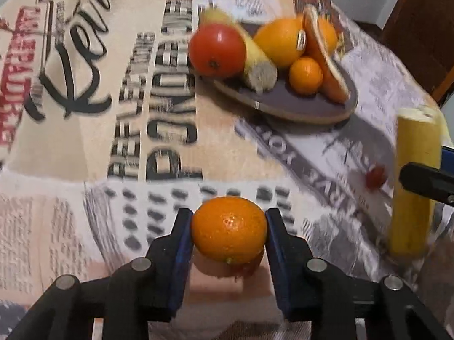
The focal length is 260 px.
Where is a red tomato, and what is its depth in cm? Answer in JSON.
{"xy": [217, 50], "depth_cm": 19.3}
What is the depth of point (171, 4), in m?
0.349
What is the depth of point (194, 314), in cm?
12.1
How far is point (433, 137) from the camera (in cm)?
12.1
